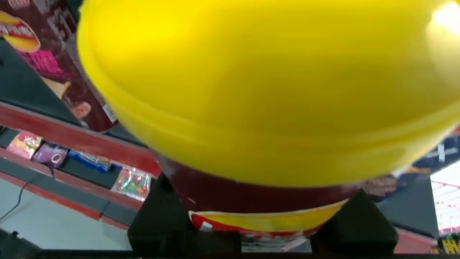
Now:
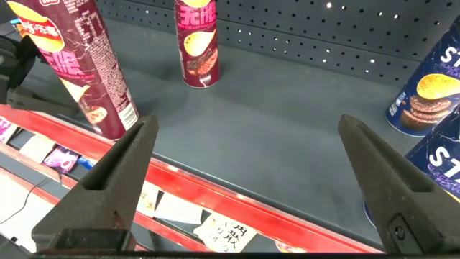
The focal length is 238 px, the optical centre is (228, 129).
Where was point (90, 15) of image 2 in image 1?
[63, 13]
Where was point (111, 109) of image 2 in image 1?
[94, 104]
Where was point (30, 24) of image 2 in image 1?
[3, 25]
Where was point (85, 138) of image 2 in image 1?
[73, 132]
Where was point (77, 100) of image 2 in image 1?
[60, 97]
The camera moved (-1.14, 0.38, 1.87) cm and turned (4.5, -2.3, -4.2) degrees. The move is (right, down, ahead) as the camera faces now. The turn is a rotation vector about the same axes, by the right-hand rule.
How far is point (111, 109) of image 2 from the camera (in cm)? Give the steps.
Match in image 1: (94, 104)
Lens distortion: small
Corrected for the turn = (94, 104) rotated by (-4.5, 2.3, 4.2) degrees = (109, 114)
Parallax in y = 114 - 109 = 5 px, too small to triangulate
Estimated depth ~ 28.7 cm
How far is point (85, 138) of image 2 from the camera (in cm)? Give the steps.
Match in image 1: (73, 132)
Lens distortion: small
Corrected for the turn = (73, 132) rotated by (-4.5, 2.3, 4.2) degrees = (85, 140)
Parallax in y = 140 - 138 = 2 px, too small to triangulate
Estimated depth ~ 34.5 cm
